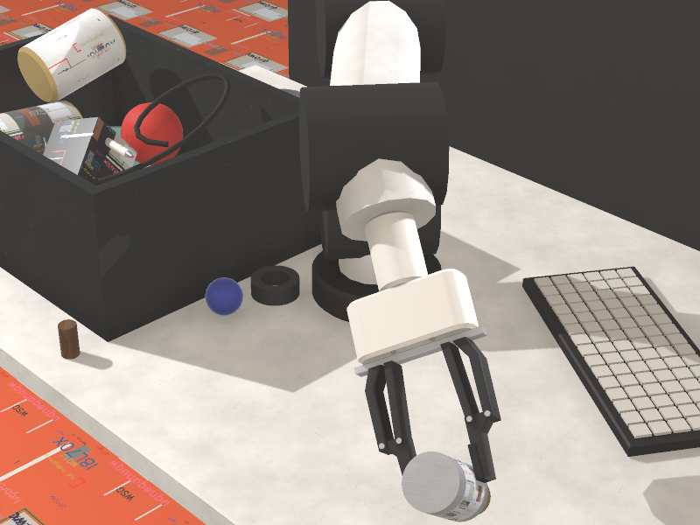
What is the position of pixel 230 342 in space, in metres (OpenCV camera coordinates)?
(-0.122, 0.082, 1.369)

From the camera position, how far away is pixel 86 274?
4.428ft

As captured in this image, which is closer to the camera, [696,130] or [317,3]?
[317,3]

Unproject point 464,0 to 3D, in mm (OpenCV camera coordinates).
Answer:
(151, -347, 1769)

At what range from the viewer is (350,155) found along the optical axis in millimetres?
1089

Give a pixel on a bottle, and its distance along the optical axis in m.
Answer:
(444, 487), 0.984 m

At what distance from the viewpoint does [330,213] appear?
52.87 inches

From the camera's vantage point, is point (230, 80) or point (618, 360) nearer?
point (618, 360)

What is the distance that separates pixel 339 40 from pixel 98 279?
34.0cm

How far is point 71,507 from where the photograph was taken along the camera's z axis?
2186mm

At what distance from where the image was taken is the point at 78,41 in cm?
156.6

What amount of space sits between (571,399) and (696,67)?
47.8 cm

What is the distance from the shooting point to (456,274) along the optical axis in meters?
1.066

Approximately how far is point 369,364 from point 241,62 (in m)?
2.863

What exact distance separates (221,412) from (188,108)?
1.628ft

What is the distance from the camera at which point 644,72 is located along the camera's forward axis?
5.251 ft

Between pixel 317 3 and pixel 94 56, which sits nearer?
pixel 317 3

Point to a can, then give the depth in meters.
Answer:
[72, 55], 1.560 meters

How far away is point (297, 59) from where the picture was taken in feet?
6.763
